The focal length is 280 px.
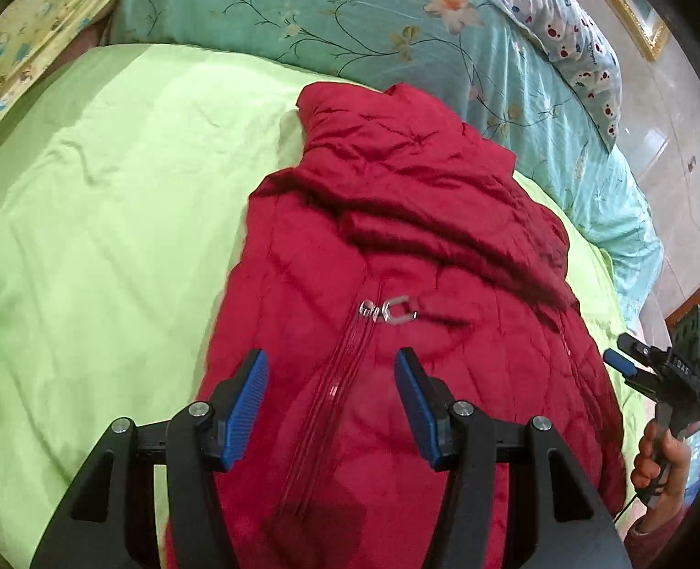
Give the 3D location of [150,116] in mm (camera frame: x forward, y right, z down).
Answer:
(216, -219, -189)

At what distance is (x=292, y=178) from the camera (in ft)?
0.705

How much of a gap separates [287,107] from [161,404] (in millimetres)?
352

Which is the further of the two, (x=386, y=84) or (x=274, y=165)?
(x=386, y=84)

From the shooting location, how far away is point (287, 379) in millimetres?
143

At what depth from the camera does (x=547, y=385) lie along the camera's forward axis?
0.234 meters

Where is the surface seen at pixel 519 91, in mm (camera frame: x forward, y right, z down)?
(389, 344, -377)

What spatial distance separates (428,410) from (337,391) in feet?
0.270

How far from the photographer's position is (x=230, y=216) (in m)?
0.216

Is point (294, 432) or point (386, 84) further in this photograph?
point (386, 84)

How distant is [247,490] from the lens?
106 mm

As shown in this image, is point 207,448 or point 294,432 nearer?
point 207,448

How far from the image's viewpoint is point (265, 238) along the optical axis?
185mm

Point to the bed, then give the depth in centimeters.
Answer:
[93, 210], 15.2 centimeters

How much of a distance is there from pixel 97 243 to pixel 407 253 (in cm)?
24.3

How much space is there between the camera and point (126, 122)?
7.84 inches

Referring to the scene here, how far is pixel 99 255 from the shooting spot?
0.142m

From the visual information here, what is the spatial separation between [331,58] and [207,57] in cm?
20.4

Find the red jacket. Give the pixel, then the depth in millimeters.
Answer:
(391, 265), 215 millimeters
